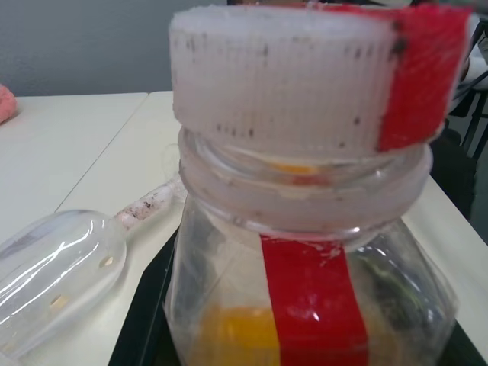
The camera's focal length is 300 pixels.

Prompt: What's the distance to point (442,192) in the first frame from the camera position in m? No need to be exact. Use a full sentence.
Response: The depth of point (442,192) in the first frame is 0.29 metres.

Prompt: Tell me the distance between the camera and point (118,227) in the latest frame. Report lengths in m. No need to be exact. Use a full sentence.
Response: The image puts point (118,227) in the latest frame at a depth of 0.21 metres.

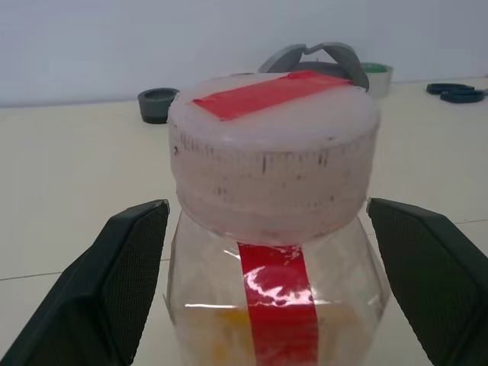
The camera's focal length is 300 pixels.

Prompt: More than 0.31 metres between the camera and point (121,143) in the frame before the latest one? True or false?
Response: true

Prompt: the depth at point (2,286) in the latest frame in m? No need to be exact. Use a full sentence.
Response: Point (2,286) in the latest frame lies at roughly 0.21 metres from the camera.

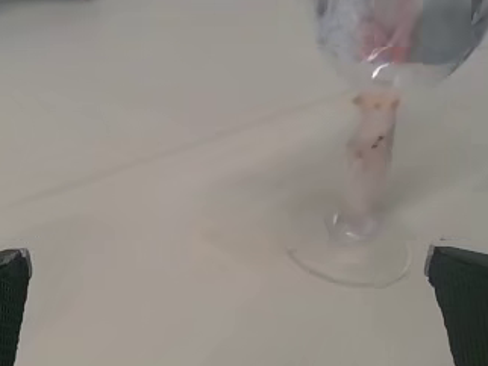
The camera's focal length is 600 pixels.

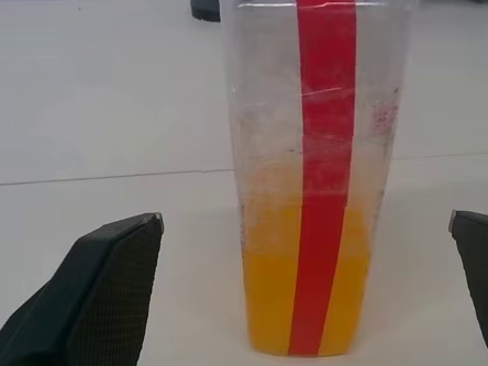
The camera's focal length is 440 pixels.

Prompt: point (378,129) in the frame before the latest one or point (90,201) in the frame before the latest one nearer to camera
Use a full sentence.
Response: Of point (378,129) in the frame before the latest one and point (90,201) in the frame before the latest one, the one in front from the camera's view is point (378,129) in the frame before the latest one.

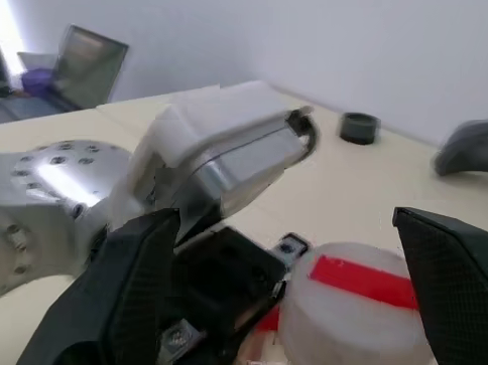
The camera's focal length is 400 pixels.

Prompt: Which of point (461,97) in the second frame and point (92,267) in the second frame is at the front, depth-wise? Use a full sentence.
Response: Checking point (461,97) in the second frame against point (92,267) in the second frame, the one with less depth is point (92,267) in the second frame.

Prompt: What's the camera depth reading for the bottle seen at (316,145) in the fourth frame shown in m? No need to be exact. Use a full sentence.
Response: The bottle seen at (316,145) in the fourth frame shown is at a depth of 0.11 metres.

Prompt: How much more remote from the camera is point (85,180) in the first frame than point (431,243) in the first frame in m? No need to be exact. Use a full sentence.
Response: Subtracting the depth of point (431,243) in the first frame from that of point (85,180) in the first frame gives 0.10 metres.

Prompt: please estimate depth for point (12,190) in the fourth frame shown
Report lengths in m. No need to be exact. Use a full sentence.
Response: The camera sees point (12,190) in the fourth frame shown at a depth of 0.24 metres.

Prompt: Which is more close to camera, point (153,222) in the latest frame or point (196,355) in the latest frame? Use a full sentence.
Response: Of point (153,222) in the latest frame and point (196,355) in the latest frame, the camera is closer to point (153,222) in the latest frame.

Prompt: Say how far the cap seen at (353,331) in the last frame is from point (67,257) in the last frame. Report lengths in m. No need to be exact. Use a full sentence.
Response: The direct distance between the cap seen at (353,331) in the last frame and point (67,257) in the last frame works out to 0.13 metres.

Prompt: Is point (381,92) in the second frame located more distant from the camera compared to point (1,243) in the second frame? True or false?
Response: true

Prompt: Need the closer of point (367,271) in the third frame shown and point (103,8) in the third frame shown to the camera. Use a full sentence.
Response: Between point (367,271) in the third frame shown and point (103,8) in the third frame shown, the lens is nearest to point (367,271) in the third frame shown.

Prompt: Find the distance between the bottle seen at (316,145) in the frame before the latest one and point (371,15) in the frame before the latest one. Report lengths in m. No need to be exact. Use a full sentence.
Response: The Euclidean distance from the bottle seen at (316,145) in the frame before the latest one to point (371,15) in the frame before the latest one measures 0.03 metres.

